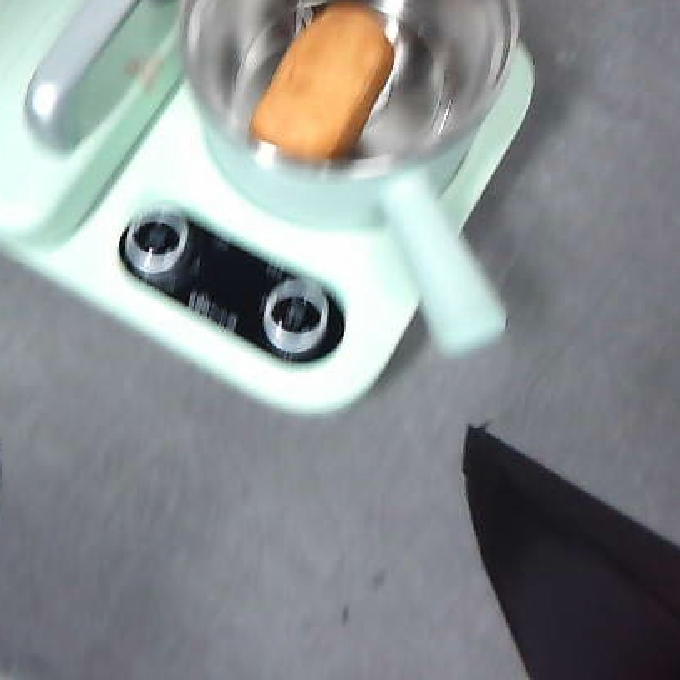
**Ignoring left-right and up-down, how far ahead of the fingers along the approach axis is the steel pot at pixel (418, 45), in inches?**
That'd be 11.5 inches.

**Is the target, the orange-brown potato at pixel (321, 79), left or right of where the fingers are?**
Easy: right.

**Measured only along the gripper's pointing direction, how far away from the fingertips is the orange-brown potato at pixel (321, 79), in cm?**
Looks like 25.0 centimetres.

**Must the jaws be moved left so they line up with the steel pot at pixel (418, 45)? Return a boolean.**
False

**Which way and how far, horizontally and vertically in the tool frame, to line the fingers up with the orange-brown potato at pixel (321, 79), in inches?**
You'd move 1.6 inches right and 1.2 inches up.

